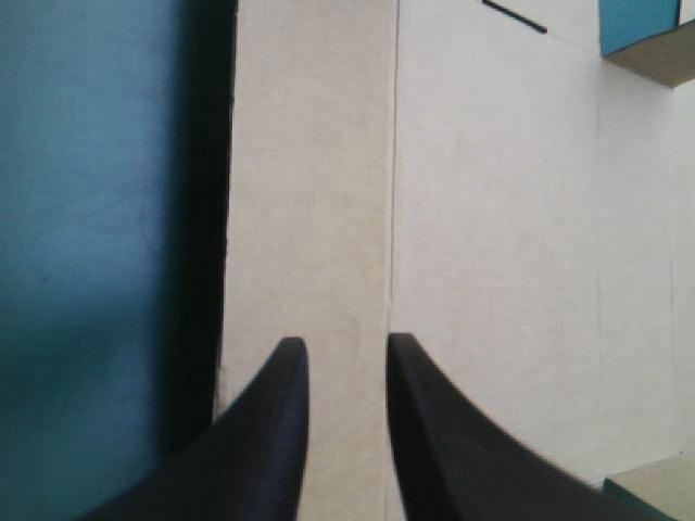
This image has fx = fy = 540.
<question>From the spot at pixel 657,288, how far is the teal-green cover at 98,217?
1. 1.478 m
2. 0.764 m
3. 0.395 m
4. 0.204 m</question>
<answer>3</answer>
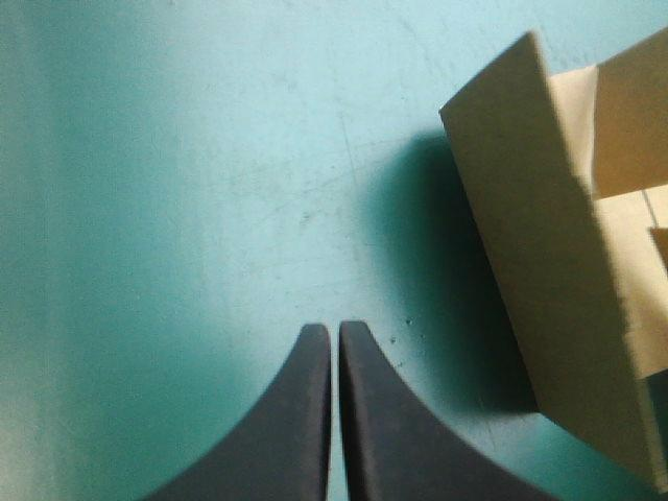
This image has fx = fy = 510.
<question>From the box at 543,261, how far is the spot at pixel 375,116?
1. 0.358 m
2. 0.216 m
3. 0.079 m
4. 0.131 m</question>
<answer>4</answer>
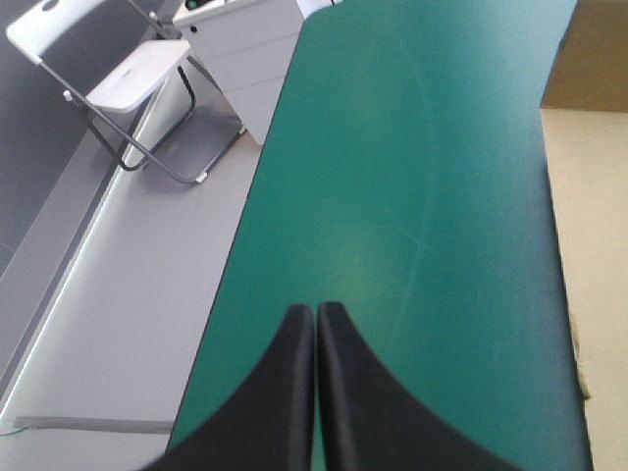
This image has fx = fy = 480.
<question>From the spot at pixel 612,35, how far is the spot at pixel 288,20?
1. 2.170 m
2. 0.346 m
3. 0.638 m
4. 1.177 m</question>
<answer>4</answer>
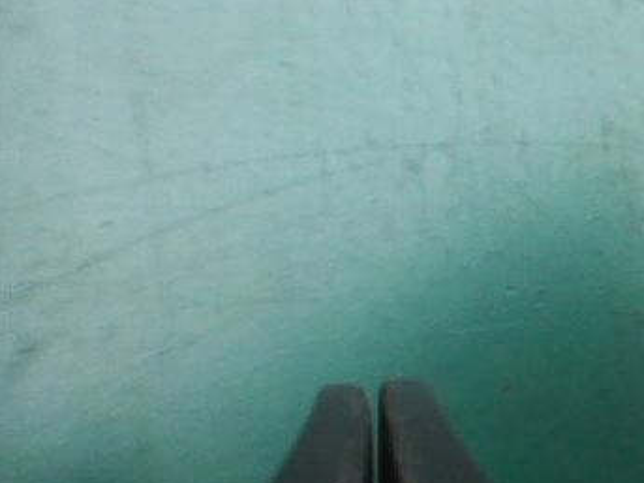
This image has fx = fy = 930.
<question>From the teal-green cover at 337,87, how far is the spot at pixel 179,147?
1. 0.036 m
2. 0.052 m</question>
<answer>2</answer>
